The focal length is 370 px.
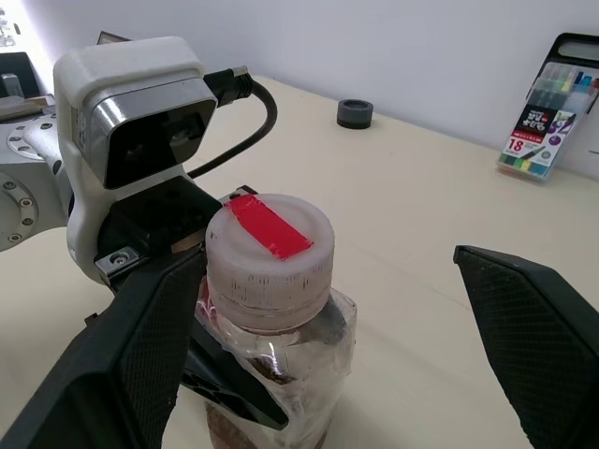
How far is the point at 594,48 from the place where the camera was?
48.2 cm

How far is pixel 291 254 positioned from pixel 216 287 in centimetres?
2.5

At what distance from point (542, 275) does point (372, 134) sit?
0.595 meters

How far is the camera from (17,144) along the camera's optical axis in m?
0.181

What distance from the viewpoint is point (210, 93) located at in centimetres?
12.4

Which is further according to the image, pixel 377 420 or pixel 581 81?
pixel 581 81

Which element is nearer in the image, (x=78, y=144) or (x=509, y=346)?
(x=509, y=346)

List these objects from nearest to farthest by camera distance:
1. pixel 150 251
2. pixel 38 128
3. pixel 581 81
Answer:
pixel 150 251 < pixel 38 128 < pixel 581 81

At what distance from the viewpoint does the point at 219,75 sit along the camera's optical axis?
146 mm

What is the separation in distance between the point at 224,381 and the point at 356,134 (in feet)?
1.896

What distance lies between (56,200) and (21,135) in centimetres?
3.7

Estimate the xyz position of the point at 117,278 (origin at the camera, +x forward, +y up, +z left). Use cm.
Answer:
(13.3, -2.0, 6.4)

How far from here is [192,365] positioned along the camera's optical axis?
0.116m

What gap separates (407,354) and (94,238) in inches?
8.87

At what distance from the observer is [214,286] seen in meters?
0.109

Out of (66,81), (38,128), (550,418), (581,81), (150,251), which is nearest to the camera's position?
(550,418)

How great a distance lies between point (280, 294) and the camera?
101 mm

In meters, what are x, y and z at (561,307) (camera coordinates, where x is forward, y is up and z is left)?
(0.066, -0.015, -0.049)

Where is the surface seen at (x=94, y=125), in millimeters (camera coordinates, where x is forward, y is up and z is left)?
(108, 29, 59)

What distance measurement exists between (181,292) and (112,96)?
0.064 metres

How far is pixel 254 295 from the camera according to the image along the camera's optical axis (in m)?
0.101

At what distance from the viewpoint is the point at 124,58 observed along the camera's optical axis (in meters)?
0.111

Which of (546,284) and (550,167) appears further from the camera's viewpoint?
(550,167)
